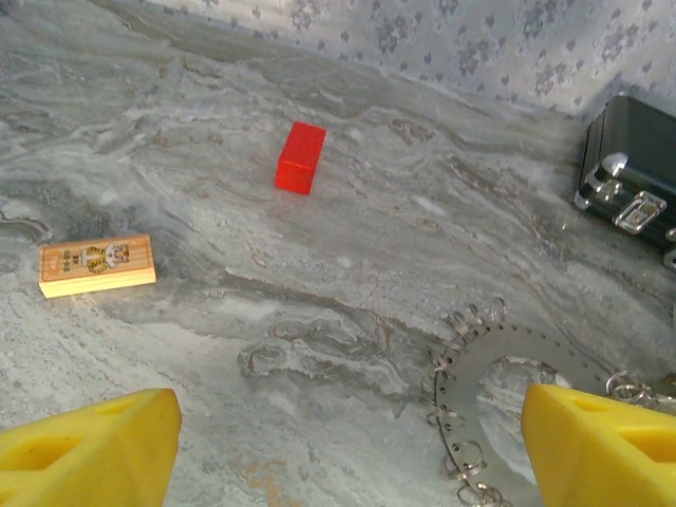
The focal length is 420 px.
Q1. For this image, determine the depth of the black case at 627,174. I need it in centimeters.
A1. It's 38.0 centimeters away.

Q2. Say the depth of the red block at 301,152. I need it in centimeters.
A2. The camera is 33.5 centimeters from the red block at 301,152.

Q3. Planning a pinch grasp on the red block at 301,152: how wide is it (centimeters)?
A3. About 3.0 centimeters, judging by the image.

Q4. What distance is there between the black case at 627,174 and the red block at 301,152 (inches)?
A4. ~11.8 inches

